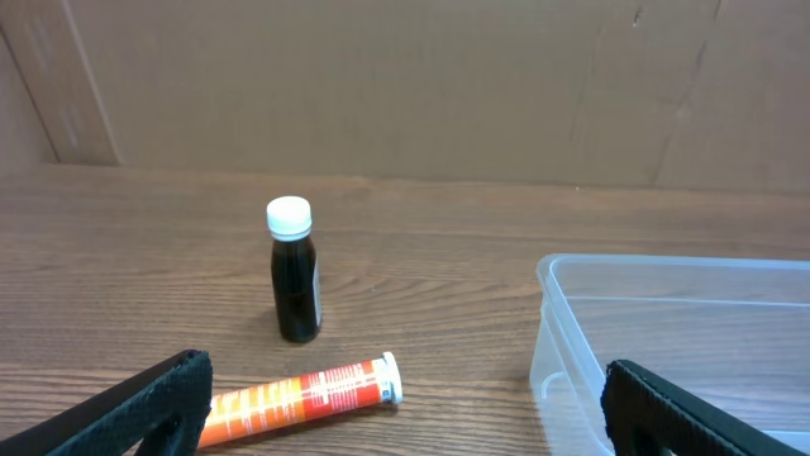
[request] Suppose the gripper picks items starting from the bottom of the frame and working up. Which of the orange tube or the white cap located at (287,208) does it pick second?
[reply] the white cap
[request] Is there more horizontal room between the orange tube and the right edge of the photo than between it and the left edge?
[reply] yes
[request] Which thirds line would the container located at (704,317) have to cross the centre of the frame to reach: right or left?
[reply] left
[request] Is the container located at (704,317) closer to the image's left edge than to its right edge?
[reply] no
